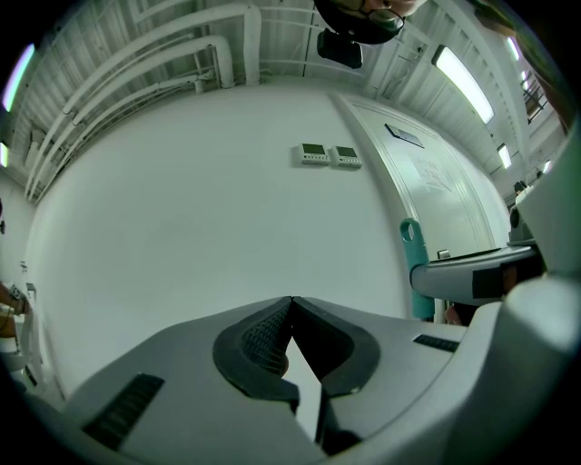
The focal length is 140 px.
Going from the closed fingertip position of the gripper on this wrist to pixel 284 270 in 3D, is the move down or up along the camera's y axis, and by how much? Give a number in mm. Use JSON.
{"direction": "down", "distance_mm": 26}

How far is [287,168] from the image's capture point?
36.6 centimetres

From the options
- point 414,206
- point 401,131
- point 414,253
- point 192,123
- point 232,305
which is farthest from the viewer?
point 401,131

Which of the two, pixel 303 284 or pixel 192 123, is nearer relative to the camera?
pixel 303 284

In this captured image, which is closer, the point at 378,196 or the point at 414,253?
the point at 414,253

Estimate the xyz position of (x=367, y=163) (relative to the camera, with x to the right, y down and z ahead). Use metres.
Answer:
(0.269, -0.239, 0.415)

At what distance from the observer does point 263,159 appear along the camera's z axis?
37.2 centimetres

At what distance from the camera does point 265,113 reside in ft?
1.560

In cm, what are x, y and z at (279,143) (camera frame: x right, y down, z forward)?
(-3.7, -29.1, 40.5)

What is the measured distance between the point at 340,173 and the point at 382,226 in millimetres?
194

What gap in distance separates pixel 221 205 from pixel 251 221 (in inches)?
3.50

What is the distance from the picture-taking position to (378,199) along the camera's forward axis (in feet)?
1.186

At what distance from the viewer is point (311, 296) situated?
0.847 ft

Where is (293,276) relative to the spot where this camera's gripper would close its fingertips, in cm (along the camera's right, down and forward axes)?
(-0.1, 3.9, 15.9)

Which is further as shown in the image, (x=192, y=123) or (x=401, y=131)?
(x=401, y=131)

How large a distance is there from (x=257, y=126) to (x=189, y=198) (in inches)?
14.20

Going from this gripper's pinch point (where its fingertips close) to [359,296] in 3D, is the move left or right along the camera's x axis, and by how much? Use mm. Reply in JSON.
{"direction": "right", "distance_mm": 144}

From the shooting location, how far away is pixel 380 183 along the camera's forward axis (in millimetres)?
386

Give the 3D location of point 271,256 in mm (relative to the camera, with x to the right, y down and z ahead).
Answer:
(-38, 53, 279)

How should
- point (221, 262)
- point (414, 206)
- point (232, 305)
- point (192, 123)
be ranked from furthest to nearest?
point (192, 123)
point (414, 206)
point (221, 262)
point (232, 305)

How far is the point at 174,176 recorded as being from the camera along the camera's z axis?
332mm

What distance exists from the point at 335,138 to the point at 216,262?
56.0cm

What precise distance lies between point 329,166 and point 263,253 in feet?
1.039

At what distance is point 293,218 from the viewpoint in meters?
0.313

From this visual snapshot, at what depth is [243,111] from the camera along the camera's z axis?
18.87 inches

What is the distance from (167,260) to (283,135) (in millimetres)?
509

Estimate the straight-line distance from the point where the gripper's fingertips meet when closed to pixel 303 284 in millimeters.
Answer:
165
